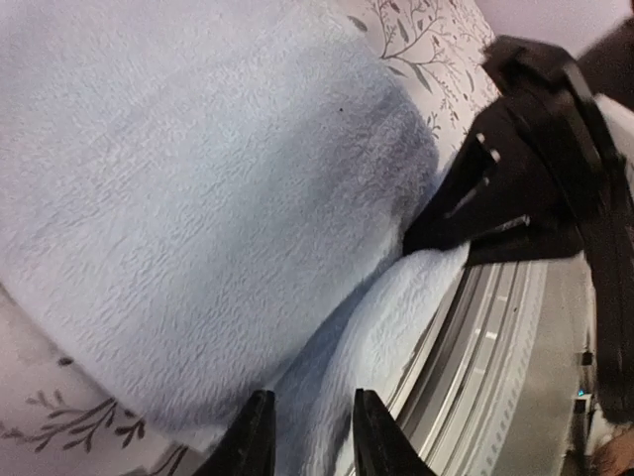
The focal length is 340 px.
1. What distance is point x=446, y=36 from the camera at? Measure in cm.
27.5
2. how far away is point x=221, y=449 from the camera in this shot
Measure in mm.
62
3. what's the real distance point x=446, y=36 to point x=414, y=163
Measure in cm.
20.1
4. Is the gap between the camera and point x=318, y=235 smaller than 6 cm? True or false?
False.
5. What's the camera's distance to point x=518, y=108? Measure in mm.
91
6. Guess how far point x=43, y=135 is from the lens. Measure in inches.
2.8
